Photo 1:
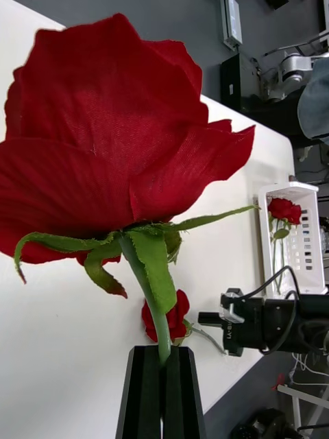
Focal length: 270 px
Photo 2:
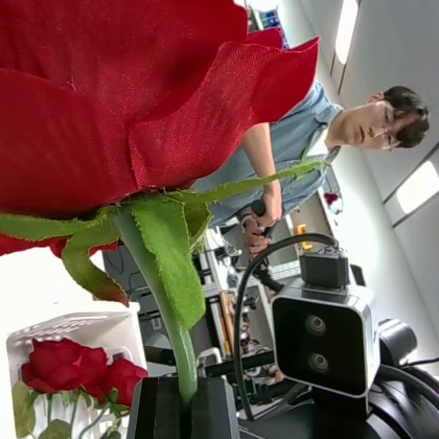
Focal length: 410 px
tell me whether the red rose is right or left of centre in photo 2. Left.
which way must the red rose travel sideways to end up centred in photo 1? Left.
